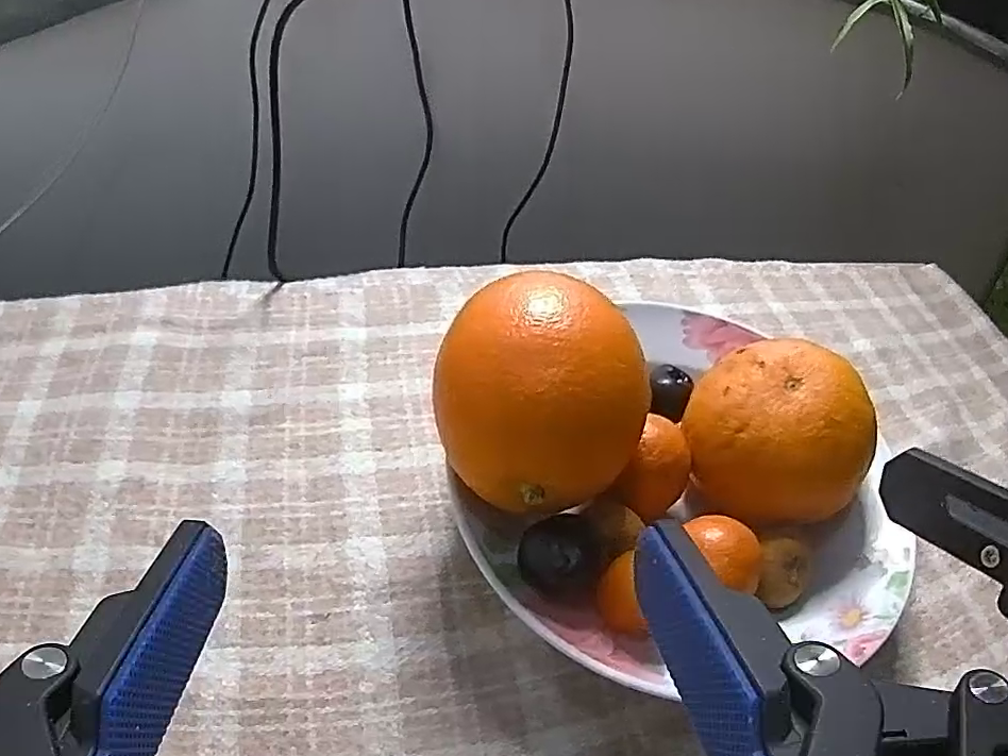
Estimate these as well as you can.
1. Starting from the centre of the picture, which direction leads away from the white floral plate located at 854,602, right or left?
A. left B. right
A
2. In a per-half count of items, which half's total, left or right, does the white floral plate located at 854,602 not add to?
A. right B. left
B
